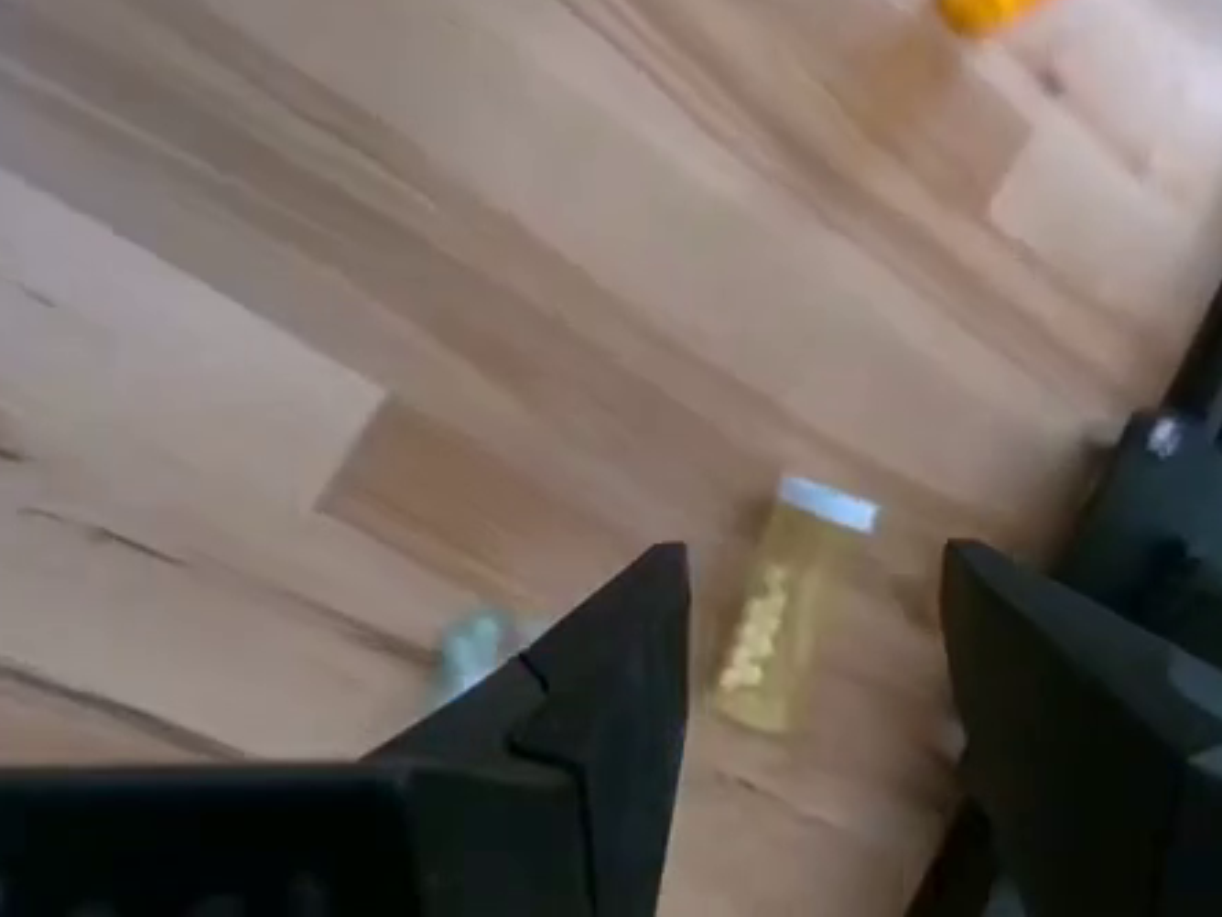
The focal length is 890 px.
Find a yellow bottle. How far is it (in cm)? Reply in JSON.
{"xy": [778, 605], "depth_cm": 25.4}
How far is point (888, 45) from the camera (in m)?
0.260
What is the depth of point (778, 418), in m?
0.252
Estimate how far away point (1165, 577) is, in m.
0.259
